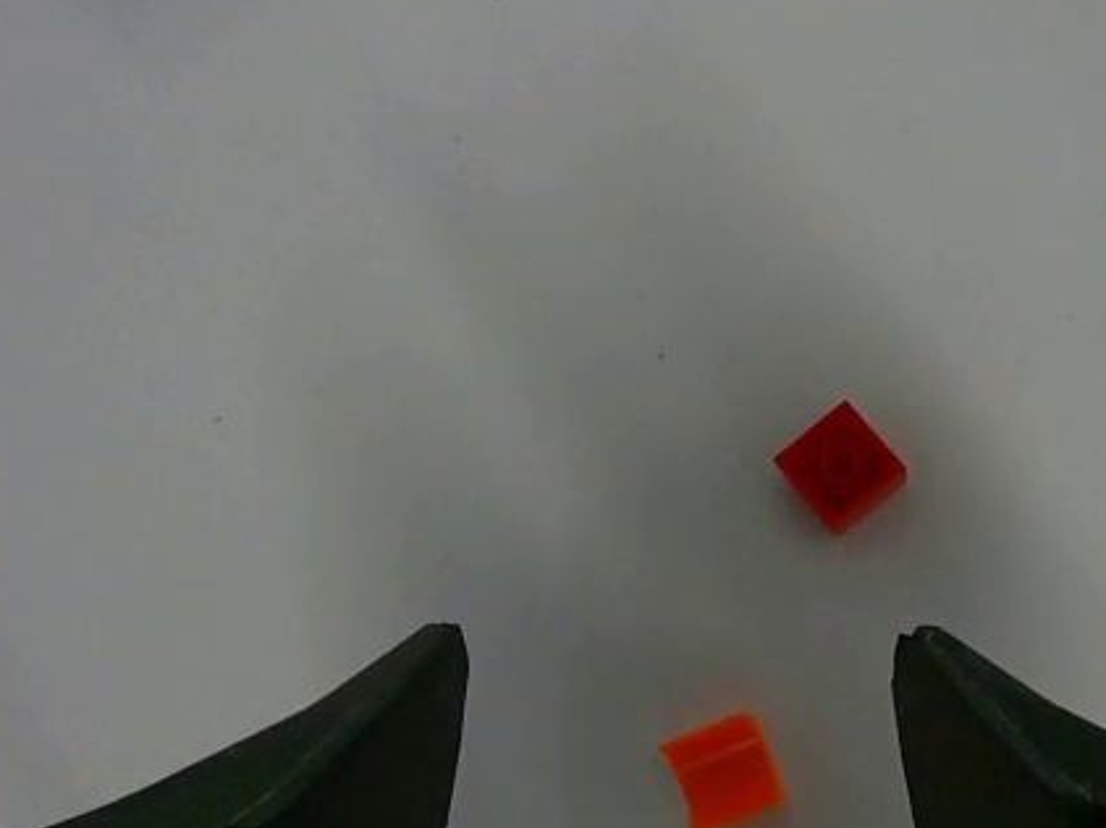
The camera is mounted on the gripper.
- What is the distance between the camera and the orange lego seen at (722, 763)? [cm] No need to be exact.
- Close to 17 cm.
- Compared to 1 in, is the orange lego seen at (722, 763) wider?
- No.
